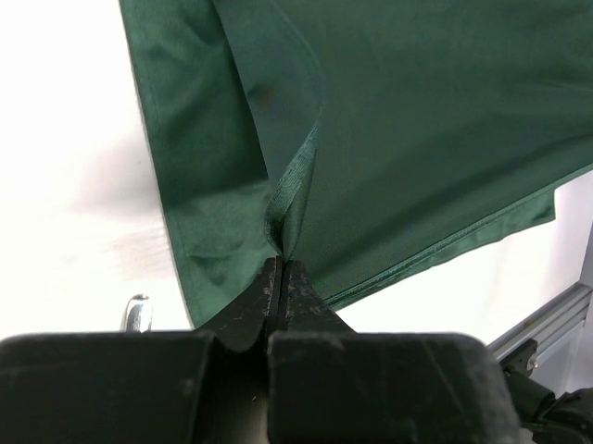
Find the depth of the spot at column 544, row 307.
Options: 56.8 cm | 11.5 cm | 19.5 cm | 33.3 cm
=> 56.8 cm
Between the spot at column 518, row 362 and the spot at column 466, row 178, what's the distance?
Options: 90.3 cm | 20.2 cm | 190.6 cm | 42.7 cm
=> 42.7 cm
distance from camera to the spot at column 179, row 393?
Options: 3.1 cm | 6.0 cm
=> 3.1 cm
